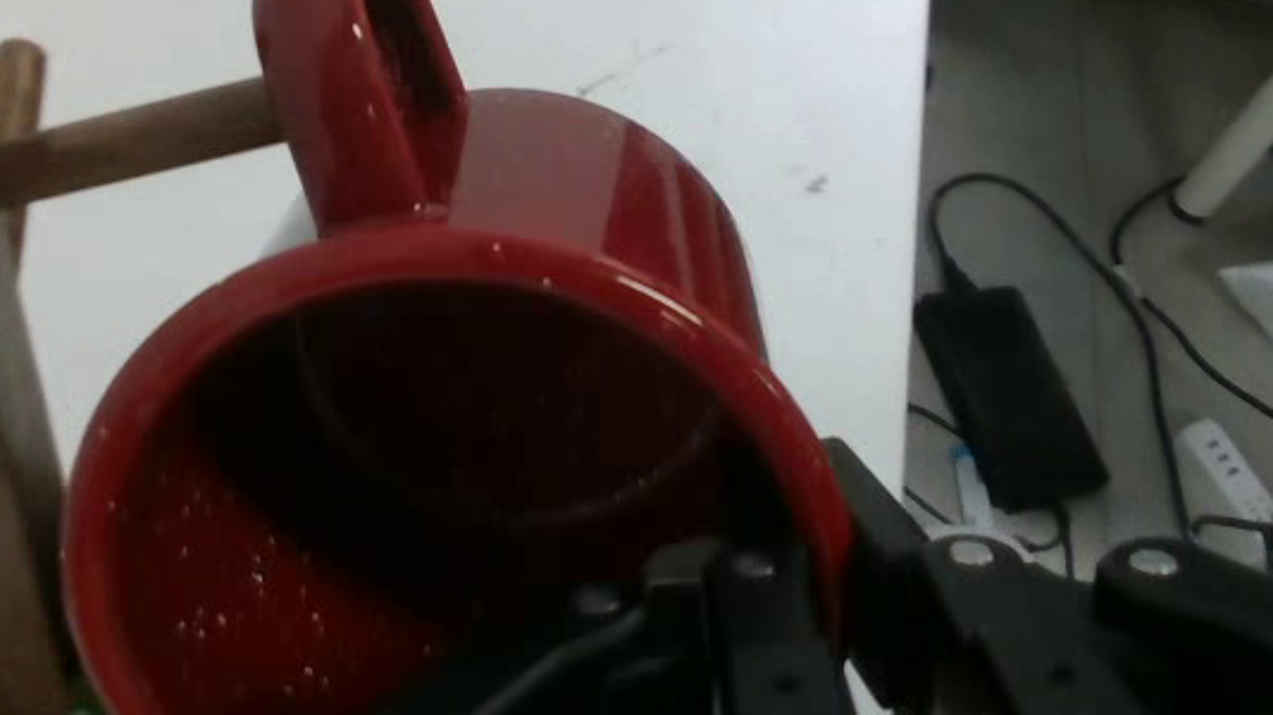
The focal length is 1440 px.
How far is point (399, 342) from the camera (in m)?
0.225
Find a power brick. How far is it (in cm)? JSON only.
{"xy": [1002, 387], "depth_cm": 115.6}
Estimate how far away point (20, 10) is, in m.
0.546
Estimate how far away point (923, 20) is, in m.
0.649
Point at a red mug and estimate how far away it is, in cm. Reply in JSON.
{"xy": [492, 470], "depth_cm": 23.5}
